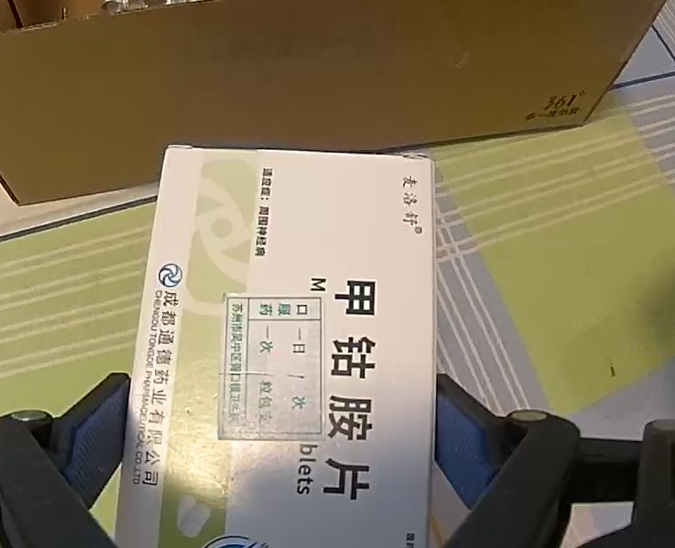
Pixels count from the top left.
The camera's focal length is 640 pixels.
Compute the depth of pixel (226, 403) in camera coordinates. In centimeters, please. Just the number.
13.9
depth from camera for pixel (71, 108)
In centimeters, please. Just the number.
24.6
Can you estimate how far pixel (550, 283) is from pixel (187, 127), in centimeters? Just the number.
20.2
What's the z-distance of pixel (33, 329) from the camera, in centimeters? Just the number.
28.8
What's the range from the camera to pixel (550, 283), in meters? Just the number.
0.331
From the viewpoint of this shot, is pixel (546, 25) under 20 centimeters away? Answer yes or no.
No.
